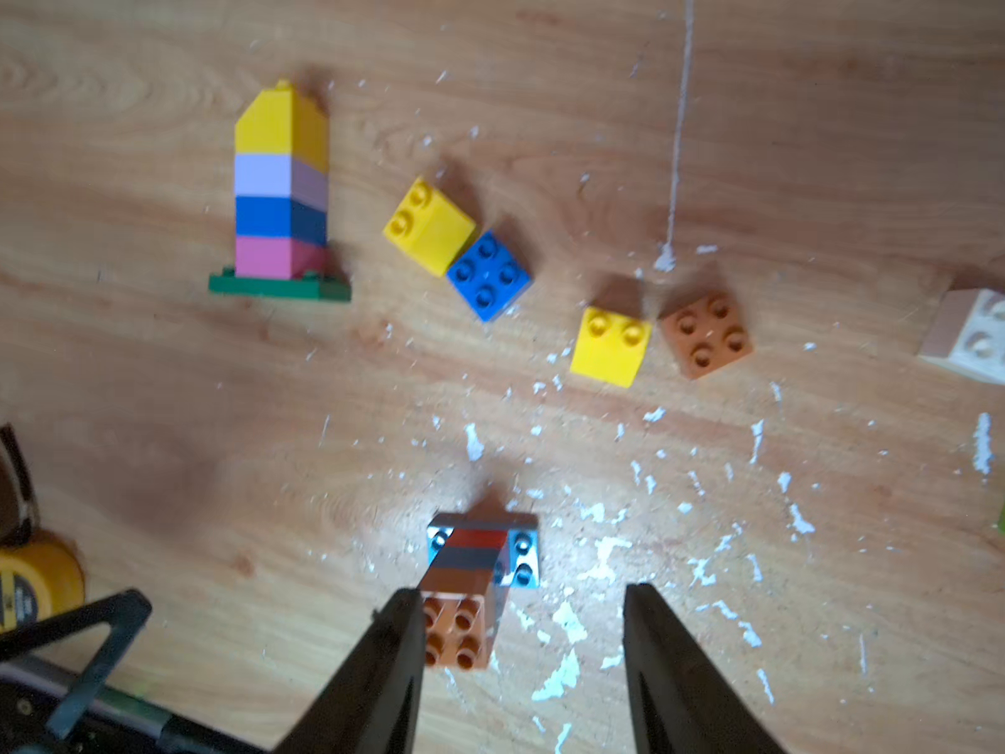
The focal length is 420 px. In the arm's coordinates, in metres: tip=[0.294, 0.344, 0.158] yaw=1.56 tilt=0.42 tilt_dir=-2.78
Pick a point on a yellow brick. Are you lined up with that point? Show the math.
Yellow brick: pixel (428, 226)
Spot straight below the gripper: (566, 445)
Error right in the picture ≈ -0.067 m
Error up in the picture ≈ 0.106 m
Picture right, in the arm's axes = (cos(yaw), sin(yaw)) = (cos(1.56), sin(1.56)) = (0.011, 1.000)
Picture up, in the arm's axes = (-sin(yaw), cos(yaw)) = (-1.000, 0.011)
Move = error right × picture right + error up × picture up = -0.067 × (0.011, 1.000) + 0.106 × (-1.000, 0.011) = (-0.107, -0.066) m
Goal = tip + move = (0.294, 0.344) + (-0.107, -0.066) = (0.187, 0.278) m
Length of the move = √((-0.107)² + (-0.066)²) = 0.126 m
Lined up (within 0.02 m)? 0.126 ≥ 0.02, so no
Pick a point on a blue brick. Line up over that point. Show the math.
Blue brick: pixel (489, 276)
Spot straight below the gripper: (566, 445)
Error right in the picture ≈ -0.039 m
Error up in the picture ≈ 0.085 m
Picture right, in the arm's axes = (cos(yaw), sin(yaw)) = (cos(1.56), sin(1.56)) = (0.011, 1.000)
Picture up, in the arm's axes = (-sin(yaw), cos(yaw)) = (-1.000, 0.011)
Move = error right × picture right + error up × picture up = -0.039 × (0.011, 1.000) + 0.085 × (-1.000, 0.011) = (-0.085, -0.038) m
Goal = tip + move = (0.294, 0.344) + (-0.085, -0.038) = (0.209, 0.306) m
Length of the move = √((-0.085)² + (-0.038)²) = 0.093 m
Lined up before the move (within 0.02 m)? 0.093 ≥ 0.02, so no
